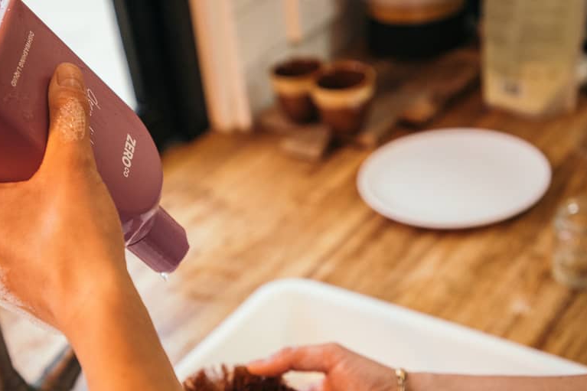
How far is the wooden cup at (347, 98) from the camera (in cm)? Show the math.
Opposite edges: (343, 59), (343, 136)
Physical size ≈ 12.5 cm
Apparent size = 136 - 59 = 77 px
Focal length ≈ 730 px
Distance = focal length * physical size / apparent size = 730 * 12.5 / 77 = 118.5 cm
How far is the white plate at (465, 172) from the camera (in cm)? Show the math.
Opposite edges: (355, 182), (551, 181)
Physical size ≈ 29.0 cm
Apparent size = sqrt((551 - 355)^2 + (182 - 181)^2) = 196 px
Distance = focal length * physical size / apparent size = 730 * 29.0 / 196 = 108.0 cm
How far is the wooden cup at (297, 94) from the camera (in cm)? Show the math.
Opposite edges: (297, 56), (297, 123)
Physical size ≈ 11.4 cm
Apparent size = 123 - 56 = 67 px
Distance = focal length * physical size / apparent size = 730 * 11.4 / 67 = 124.2 cm
